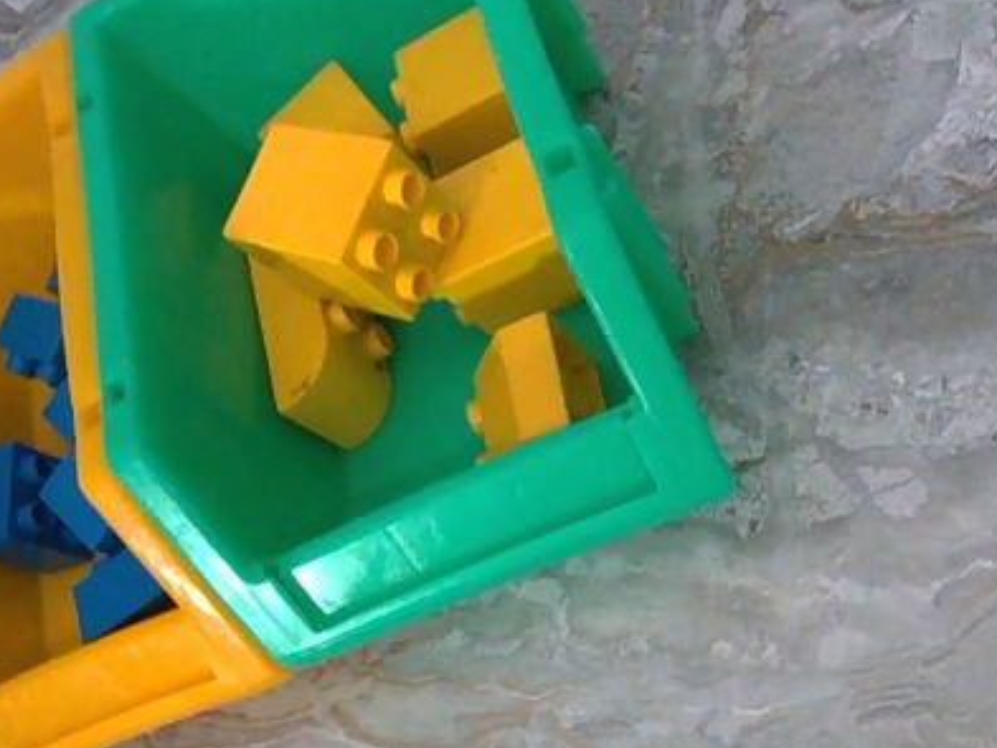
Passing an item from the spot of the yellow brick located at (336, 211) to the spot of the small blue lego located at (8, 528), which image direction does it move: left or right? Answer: left
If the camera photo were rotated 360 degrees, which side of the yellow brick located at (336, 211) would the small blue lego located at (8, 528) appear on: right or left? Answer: left
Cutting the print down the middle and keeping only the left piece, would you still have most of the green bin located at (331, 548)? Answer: yes
